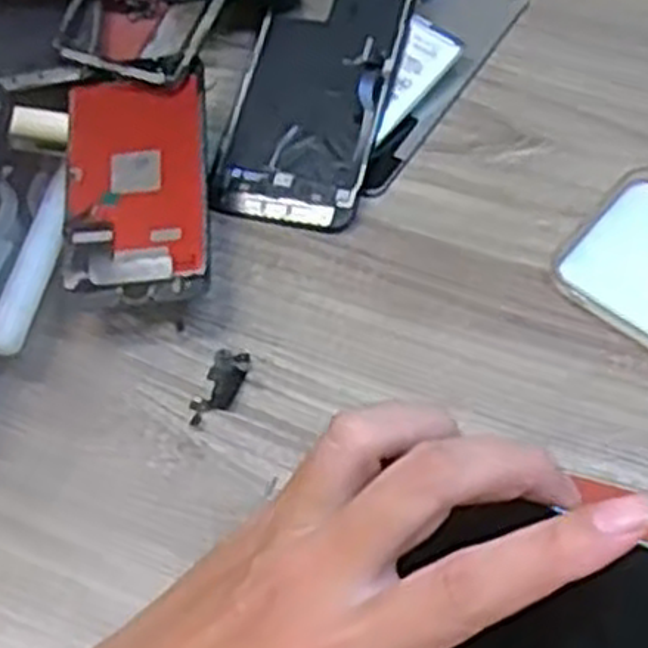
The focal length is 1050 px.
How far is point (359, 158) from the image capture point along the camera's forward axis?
497mm

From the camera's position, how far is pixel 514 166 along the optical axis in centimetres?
49.9

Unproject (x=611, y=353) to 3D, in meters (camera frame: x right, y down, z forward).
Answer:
(0.124, 0.013, 0.445)

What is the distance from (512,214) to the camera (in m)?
0.485

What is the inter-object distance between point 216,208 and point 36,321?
0.317 ft

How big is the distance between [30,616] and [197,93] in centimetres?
24.0

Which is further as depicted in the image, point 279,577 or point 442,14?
point 442,14

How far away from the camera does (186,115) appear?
485 mm

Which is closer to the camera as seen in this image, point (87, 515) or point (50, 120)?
point (87, 515)

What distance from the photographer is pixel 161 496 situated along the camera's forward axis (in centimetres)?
43.2

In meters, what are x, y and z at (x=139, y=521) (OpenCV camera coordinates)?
(-0.074, 0.080, 0.427)

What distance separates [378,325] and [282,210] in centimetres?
7.4

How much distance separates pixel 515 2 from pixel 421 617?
37.1 centimetres

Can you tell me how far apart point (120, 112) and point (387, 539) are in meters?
0.272

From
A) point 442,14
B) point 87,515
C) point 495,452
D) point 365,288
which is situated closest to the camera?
point 495,452

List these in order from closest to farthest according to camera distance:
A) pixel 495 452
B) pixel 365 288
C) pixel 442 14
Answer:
pixel 495 452 → pixel 365 288 → pixel 442 14

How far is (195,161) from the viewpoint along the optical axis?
0.475m

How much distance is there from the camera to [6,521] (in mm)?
429

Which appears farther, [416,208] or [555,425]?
[416,208]

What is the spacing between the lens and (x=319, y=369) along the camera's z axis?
45.5 centimetres

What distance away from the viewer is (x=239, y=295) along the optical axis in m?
0.475

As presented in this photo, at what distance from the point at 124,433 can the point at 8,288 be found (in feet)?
0.260

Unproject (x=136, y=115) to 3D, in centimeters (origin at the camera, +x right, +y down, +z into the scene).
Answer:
(-8.6, -9.6, 48.8)
